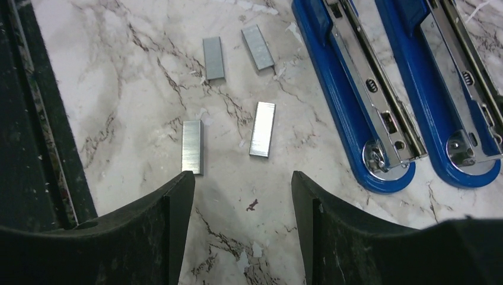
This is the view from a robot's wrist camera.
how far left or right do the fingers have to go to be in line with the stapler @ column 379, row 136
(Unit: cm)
right: 7.5
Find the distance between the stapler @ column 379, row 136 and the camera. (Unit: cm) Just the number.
14.2
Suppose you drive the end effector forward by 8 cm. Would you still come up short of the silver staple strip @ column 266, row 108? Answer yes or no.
No
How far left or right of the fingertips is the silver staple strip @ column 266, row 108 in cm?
right: 1.4
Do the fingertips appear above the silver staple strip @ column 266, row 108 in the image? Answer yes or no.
No
